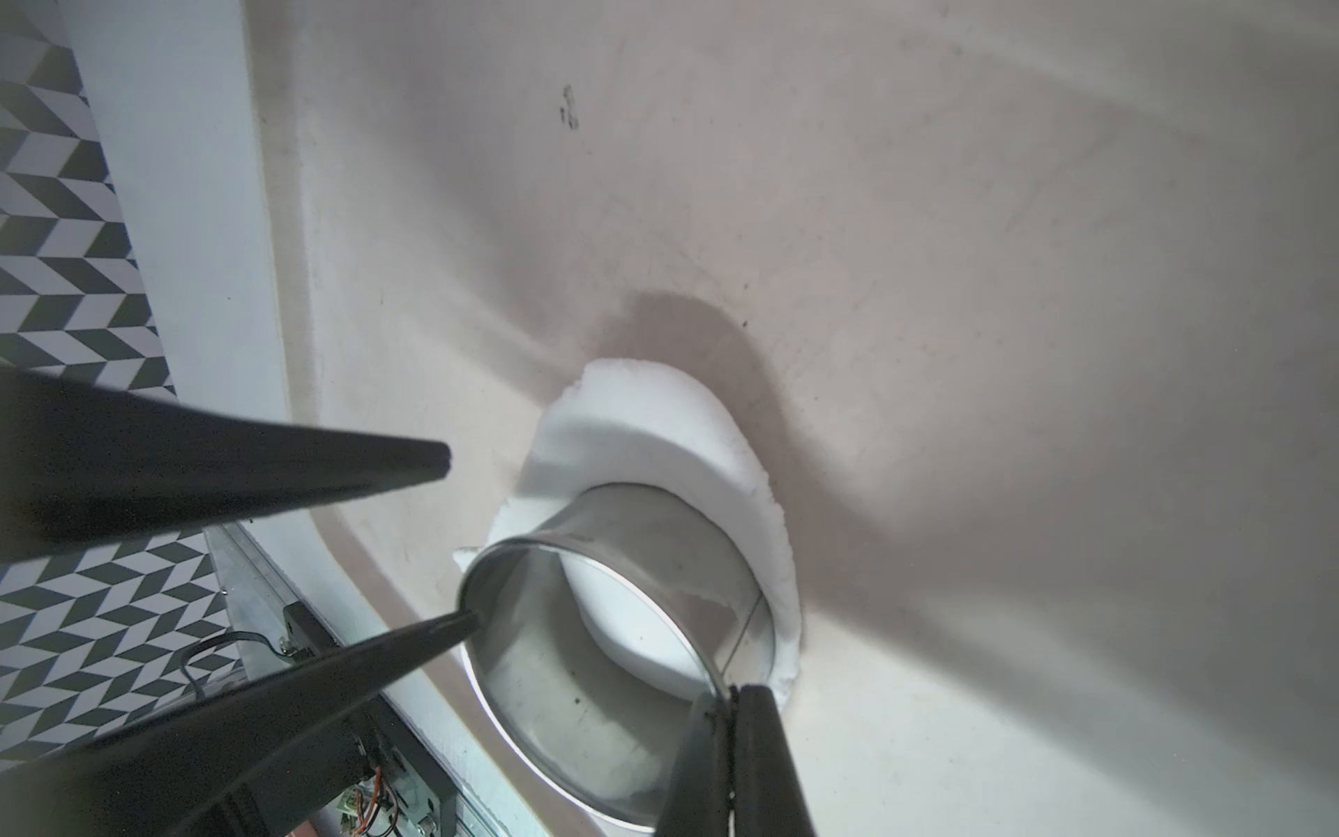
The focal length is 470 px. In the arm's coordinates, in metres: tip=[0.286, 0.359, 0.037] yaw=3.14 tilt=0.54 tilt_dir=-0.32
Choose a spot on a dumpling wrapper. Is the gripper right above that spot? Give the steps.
Dumpling wrapper: at (630, 616)
Where the gripper would land: (744, 651)
Offset right in the image ≈ -0.037 m
Offset up in the image ≈ -0.009 m, ignoring height (the point only appears above the landing spot because of the viewpoint)
Image right, in the arm's axes = (cos(yaw), sin(yaw)) = (cos(3.14), sin(3.14)) = (-1.000, 0.002)
Image up, in the arm's axes = (-sin(yaw), cos(yaw)) = (-0.002, -1.000)
Move = offset right · image right + offset up · image up = -0.037 · (-1.000, 0.002) + (-0.009) · (-0.002, -1.000) = (0.037, 0.009) m
Target = tip + move = (0.286, 0.359) + (0.037, 0.009) = (0.323, 0.368) m
Distance to move = √(0.037² + 0.009²) = 0.038 m
Lined up (within 0.02 m)? 0.038 ≥ 0.02, so no
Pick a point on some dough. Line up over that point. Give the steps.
Dough: at (638, 427)
Where the gripper would land: (744, 651)
Offset right in the image ≈ -0.030 m
Offset up in the image ≈ 0.045 m
Image right, in the arm's axes = (cos(yaw), sin(yaw)) = (cos(3.14), sin(3.14)) = (-1.000, 0.002)
Image up, in the arm's axes = (-sin(yaw), cos(yaw)) = (-0.002, -1.000)
Move = offset right · image right + offset up · image up = -0.030 · (-1.000, 0.002) + 0.045 · (-0.002, -1.000) = (0.030, -0.045) m
Target = tip + move = (0.286, 0.359) + (0.030, -0.045) = (0.316, 0.314) m
Distance to move = √(0.030² + (-0.045)²) = 0.054 m
Lined up before moving (within 0.02 m)? 0.054 ≥ 0.02, so no
